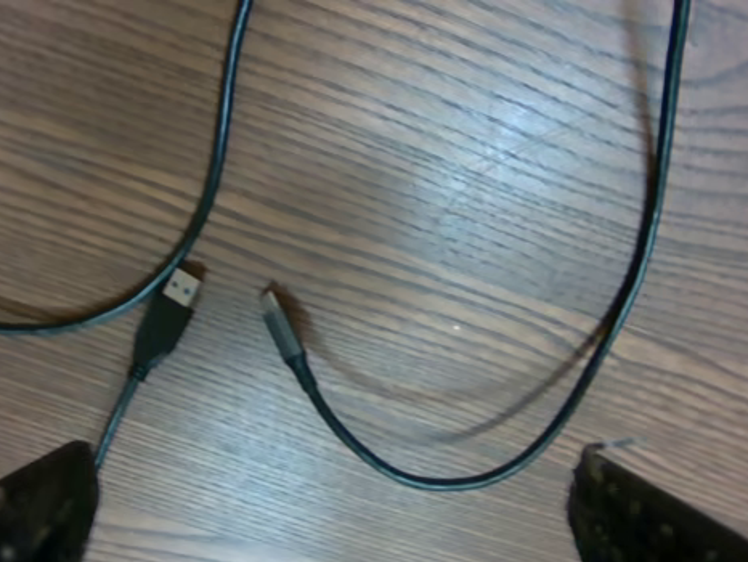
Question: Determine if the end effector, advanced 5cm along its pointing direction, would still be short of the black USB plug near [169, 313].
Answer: Yes.

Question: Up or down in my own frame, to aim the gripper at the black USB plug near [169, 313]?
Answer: Down.

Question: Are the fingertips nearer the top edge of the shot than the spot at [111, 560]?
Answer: Yes.

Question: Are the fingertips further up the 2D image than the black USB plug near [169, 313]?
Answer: No.

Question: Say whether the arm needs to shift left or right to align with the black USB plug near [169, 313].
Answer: Left.

